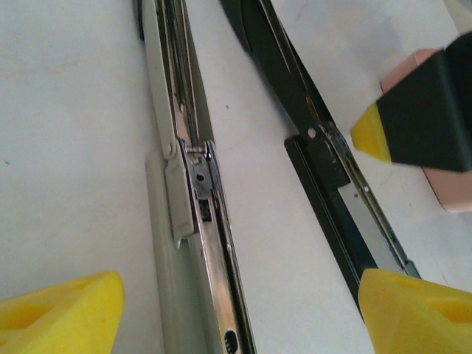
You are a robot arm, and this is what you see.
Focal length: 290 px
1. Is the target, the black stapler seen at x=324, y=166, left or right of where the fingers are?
right
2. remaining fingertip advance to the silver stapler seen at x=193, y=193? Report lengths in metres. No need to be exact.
0.04
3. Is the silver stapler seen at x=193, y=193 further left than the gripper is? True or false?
true
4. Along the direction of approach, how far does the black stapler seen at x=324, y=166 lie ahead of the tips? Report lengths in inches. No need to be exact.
4
